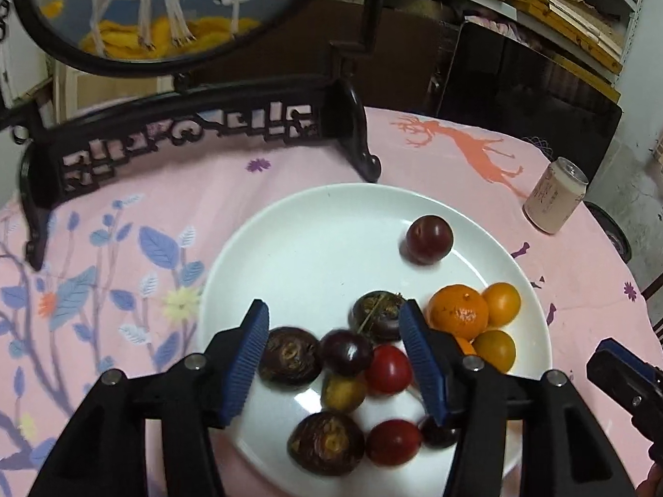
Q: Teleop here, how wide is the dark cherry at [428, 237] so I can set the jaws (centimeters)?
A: about 4.0cm
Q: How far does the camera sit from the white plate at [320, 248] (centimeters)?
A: about 23.9cm
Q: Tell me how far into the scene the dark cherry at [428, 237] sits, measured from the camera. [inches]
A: about 9.0in
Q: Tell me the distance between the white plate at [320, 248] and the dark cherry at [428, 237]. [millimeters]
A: about 87mm
